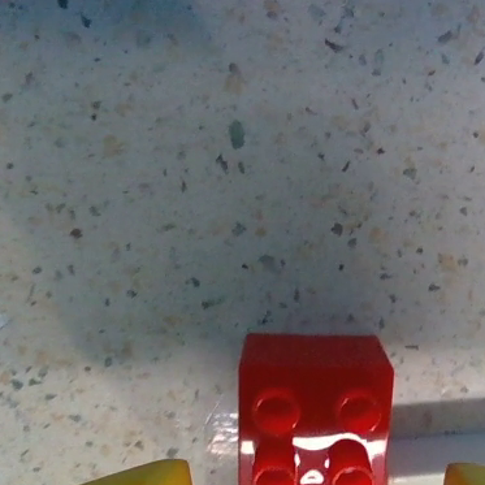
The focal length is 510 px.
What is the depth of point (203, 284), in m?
0.115
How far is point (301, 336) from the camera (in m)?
0.118
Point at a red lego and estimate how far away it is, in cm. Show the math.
Location: (316, 394)
Opposite edges: (238, 474), (385, 476)
Size in pixels = sqrt((385 - 238)^2 + (476 - 474)^2) = 147 px
True size: about 3.1 cm
Depth = focal length * true size / size in pixels = 510 * 3.1 / 147 = 10.8 cm
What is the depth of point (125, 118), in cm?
10.4
